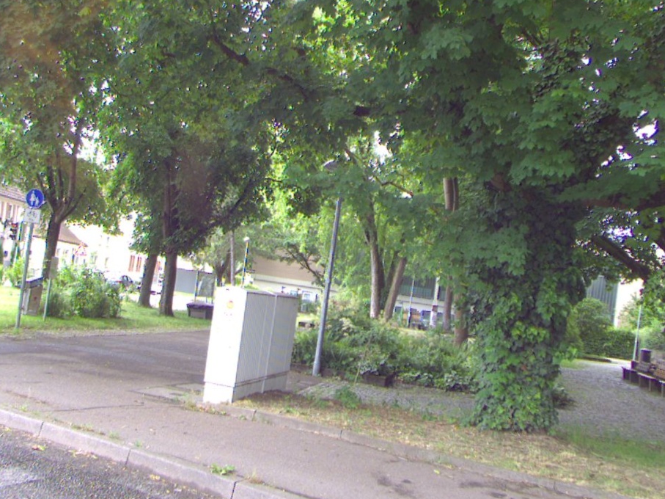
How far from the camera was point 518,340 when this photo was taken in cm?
860

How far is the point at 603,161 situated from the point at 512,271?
5.10ft

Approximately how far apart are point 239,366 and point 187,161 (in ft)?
61.0

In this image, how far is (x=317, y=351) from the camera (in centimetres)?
1469

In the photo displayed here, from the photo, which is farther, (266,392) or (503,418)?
(266,392)

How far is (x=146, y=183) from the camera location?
74.1 ft

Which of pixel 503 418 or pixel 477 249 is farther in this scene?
pixel 503 418

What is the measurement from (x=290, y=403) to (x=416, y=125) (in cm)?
348

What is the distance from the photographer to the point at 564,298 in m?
8.23

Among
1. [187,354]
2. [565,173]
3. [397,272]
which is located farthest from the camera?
[397,272]

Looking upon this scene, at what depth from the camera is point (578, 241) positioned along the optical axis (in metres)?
8.90

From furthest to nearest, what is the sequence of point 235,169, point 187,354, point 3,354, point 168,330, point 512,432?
point 235,169 → point 168,330 → point 187,354 → point 3,354 → point 512,432

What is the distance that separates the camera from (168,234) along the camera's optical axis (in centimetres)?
2660

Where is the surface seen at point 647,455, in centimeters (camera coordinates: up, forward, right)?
(-237, 886, 374)

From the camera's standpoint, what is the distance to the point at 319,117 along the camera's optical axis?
32.7ft

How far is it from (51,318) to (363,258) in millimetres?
28913

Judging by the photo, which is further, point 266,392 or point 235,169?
point 235,169

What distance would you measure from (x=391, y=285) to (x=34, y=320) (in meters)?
28.7

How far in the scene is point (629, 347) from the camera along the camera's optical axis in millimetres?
54075

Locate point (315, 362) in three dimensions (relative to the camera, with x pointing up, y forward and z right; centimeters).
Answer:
(-220, 1461, -36)

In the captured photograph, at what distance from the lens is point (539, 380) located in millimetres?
8654

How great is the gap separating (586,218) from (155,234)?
2080cm

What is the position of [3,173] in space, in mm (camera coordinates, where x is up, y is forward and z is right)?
(2640, 25425, -11915)
